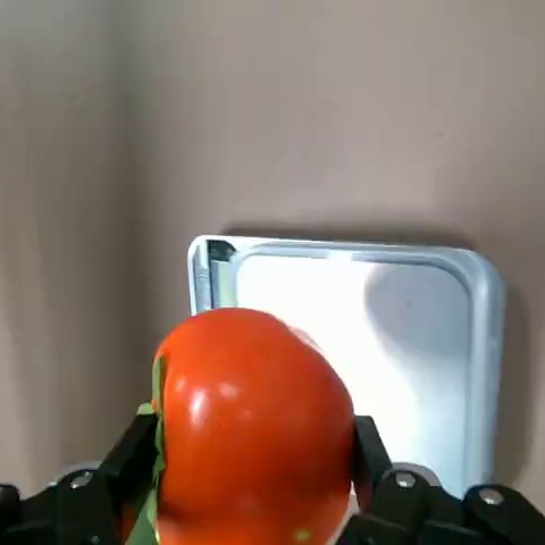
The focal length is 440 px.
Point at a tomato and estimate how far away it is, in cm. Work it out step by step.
Location: (258, 408)
Edge pixels: (164, 426), (353, 426)
Span in pixels = 353 − 164 = 189 px
Real span ≈ 5.9 cm
Distance from the camera = focal length × real span ÷ span in pixels = 440 × 5.9 ÷ 189 = 13.7 cm
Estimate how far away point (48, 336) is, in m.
0.49
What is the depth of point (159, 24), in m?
0.31
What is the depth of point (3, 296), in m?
0.53
